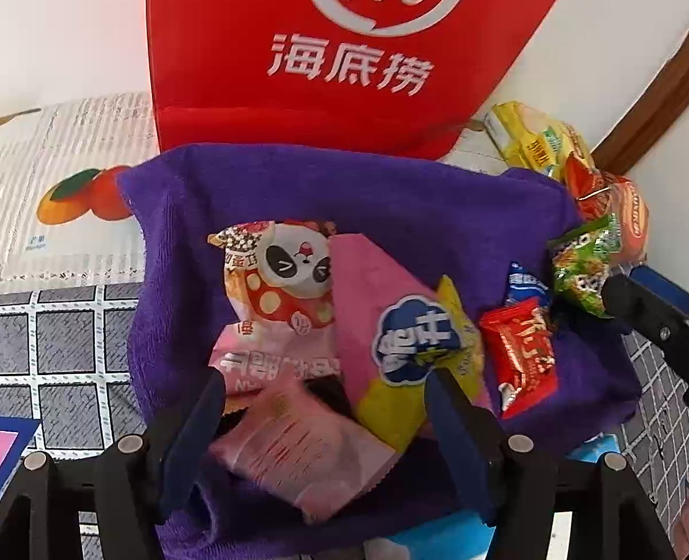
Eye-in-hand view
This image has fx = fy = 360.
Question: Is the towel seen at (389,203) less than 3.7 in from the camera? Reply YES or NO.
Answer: NO

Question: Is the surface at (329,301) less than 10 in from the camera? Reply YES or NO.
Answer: YES

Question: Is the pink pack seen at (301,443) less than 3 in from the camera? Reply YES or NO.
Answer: NO

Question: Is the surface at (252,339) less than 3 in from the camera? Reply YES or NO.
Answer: NO

